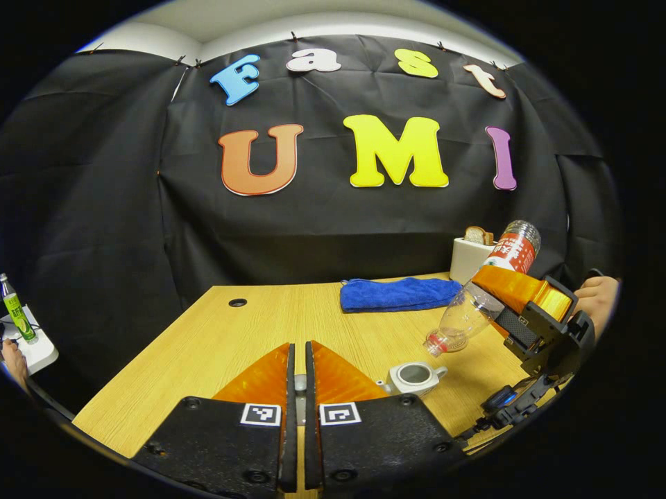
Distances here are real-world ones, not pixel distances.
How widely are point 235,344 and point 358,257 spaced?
1.564 feet

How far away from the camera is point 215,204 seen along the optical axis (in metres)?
0.650

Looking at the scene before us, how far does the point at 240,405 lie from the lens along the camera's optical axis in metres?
0.059

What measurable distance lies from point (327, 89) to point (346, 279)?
2.617ft

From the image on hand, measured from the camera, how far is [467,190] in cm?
66.7

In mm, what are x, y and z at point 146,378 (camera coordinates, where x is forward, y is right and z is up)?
(198, -286, -240)

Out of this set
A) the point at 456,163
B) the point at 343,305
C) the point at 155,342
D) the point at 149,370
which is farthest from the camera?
the point at 456,163

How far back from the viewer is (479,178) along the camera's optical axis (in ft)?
2.148

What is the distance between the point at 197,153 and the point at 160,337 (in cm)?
69.8

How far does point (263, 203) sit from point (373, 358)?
0.587 meters

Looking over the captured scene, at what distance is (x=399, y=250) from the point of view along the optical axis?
71.2cm

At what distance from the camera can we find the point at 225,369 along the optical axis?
0.280 metres

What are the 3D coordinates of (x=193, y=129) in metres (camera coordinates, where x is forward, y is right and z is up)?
(0.609, -0.513, 0.539)

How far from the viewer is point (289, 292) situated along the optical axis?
645mm

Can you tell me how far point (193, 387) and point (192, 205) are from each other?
0.649 meters

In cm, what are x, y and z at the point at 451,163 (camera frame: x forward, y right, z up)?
(65.3, 43.0, 34.1)

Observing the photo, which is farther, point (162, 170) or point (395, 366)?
point (162, 170)

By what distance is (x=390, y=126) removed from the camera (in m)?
0.639

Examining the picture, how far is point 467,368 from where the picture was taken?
10.87 inches

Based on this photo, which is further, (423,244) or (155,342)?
(423,244)

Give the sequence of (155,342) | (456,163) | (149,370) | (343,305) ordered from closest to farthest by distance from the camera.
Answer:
(149,370) → (155,342) → (343,305) → (456,163)

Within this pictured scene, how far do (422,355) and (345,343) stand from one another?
0.152 meters
